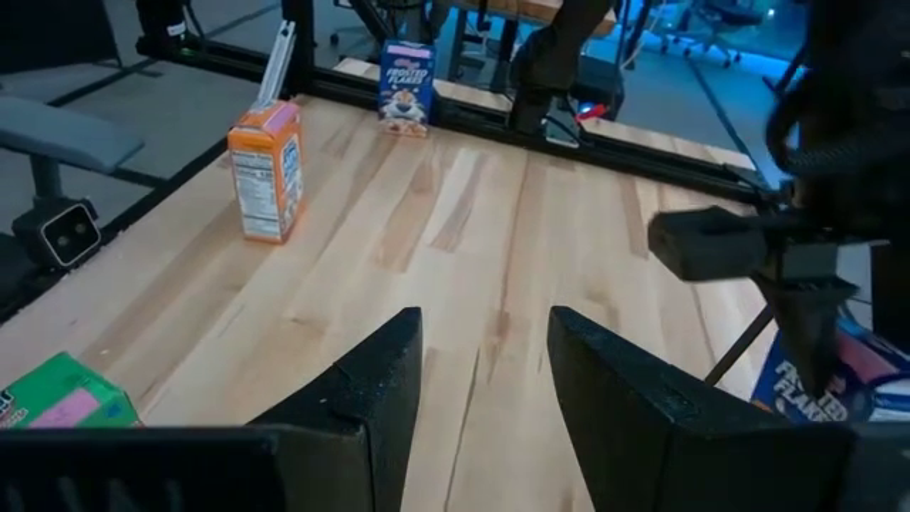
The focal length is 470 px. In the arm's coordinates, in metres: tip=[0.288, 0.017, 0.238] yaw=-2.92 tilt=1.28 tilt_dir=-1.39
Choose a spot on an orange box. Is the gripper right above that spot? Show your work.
Orange box: at (263, 135)
Going straight down, the gripper lands: below the picture
Error right in the picture ≈ -0.157 m
Error up in the picture ≈ 0.297 m
Picture right, in the arm's axes = (cos(yaw), sin(yaw)) = (cos(-2.92), sin(-2.92)) = (-0.976, -0.220)
Picture up, in the arm's axes = (-sin(yaw), cos(yaw)) = (0.220, -0.976)
Move = error right * picture right + error up * picture up = -0.157 * (-0.976, -0.220) + 0.297 * (0.220, -0.976) = (0.219, -0.255) m
Goal = tip + move = (0.288, 0.017) + (0.219, -0.255) = (0.507, -0.238) m
Length of the move = sqrt(0.219^2 + (-0.255)^2) = 0.336 m
Lined up (within 0.02 m)? 0.336 >= 0.02, so no
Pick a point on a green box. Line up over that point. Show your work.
Green box: at (61, 397)
Going straight down, the gripper lands: below the picture
Error right in the picture ≈ -0.164 m
Error up in the picture ≈ 0.045 m
Picture right, in the arm's axes = (cos(yaw), sin(yaw)) = (cos(-2.92), sin(-2.92)) = (-0.976, -0.220)
Picture up, in the arm's axes = (-sin(yaw), cos(yaw)) = (0.220, -0.976)
Move = error right * picture right + error up * picture up = -0.164 * (-0.976, -0.220) + 0.045 * (0.220, -0.976) = (0.170, -0.008) m
Goal = tip + move = (0.288, 0.017) + (0.170, -0.008) = (0.458, 0.009) m
Length of the move = sqrt(0.170^2 + (-0.008)^2) = 0.170 m
Lined up before moving (within 0.02 m)? 0.170 >= 0.02, so no
